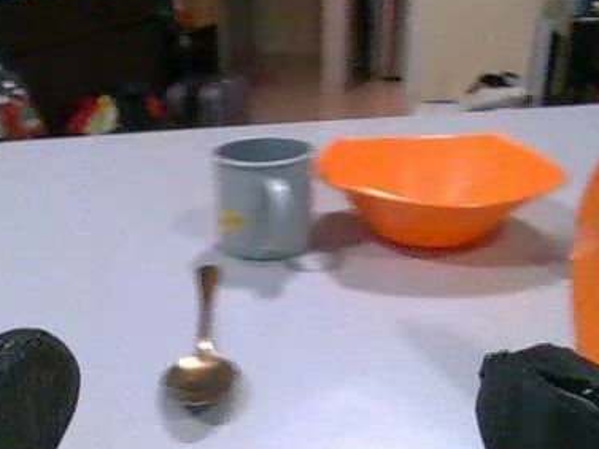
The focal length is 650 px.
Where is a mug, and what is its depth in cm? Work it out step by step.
Pixel: (261, 175)
Endpoints: (218, 199), (310, 199)
Size in the image = 310 - 218 = 92 px
True size ≈ 7.0 cm
Distance from the camera = focal length * true size / size in the image = 650 * 7.0 / 92 = 49.5 cm
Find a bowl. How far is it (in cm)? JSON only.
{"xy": [445, 172], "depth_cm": 56.9}
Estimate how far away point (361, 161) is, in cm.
57.3
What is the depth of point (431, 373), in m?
0.365
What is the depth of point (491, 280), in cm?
45.6
